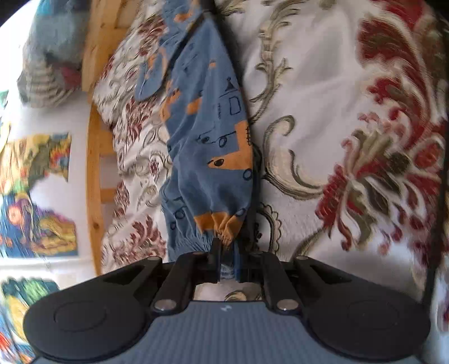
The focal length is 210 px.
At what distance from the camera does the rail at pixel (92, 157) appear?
Its depth is about 63.2 cm.
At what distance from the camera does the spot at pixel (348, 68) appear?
Its depth is about 8.0 cm.
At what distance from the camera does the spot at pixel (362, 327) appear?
Its depth is about 4.0 cm.
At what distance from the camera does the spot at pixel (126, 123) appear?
Its depth is about 50.8 cm.
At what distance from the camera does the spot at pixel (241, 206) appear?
Its depth is about 14.1 cm.
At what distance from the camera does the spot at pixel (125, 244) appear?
Its depth is about 39.2 cm.
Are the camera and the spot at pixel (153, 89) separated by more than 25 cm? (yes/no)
Yes
